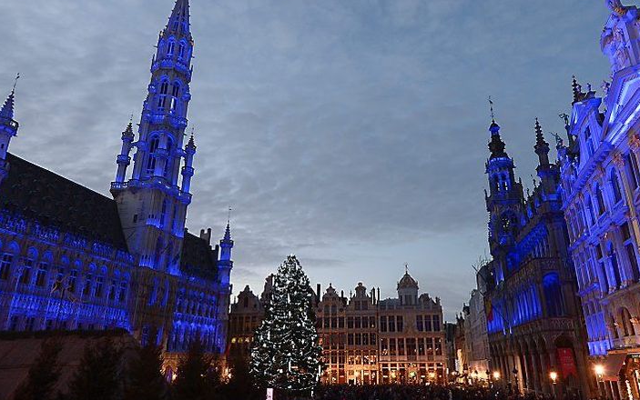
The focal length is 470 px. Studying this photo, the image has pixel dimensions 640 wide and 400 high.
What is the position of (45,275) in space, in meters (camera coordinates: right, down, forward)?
(-29.52, 8.05, 52.55)

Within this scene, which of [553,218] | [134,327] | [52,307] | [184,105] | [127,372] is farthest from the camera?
[184,105]

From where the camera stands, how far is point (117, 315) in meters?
60.5

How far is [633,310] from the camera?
27788mm

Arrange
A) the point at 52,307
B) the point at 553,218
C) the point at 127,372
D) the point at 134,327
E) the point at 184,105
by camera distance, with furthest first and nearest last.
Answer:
the point at 184,105, the point at 134,327, the point at 52,307, the point at 553,218, the point at 127,372

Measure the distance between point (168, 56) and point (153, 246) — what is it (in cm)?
3223

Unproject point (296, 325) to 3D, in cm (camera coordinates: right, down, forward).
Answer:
(-201, 1112, 4242)

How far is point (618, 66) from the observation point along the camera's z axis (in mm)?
27164

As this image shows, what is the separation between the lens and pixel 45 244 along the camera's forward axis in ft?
172

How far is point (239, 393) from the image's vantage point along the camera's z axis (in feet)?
76.0

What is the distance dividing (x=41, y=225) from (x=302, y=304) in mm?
30733

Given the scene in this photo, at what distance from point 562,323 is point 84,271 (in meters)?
51.5

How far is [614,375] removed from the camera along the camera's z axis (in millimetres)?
29206

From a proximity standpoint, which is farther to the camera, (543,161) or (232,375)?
(543,161)

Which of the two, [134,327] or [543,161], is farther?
[134,327]

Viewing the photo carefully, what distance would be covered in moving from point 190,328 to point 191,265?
37.6 ft

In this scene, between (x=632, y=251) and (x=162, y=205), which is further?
(x=162, y=205)

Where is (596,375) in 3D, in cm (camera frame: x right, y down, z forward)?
(2158, 1357, 3603)

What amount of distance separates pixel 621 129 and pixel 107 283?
187 ft

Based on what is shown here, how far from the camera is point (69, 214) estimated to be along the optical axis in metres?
61.1

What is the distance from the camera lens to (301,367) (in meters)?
41.5

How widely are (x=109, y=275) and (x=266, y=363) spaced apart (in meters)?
29.1

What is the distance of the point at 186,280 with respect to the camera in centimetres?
7462
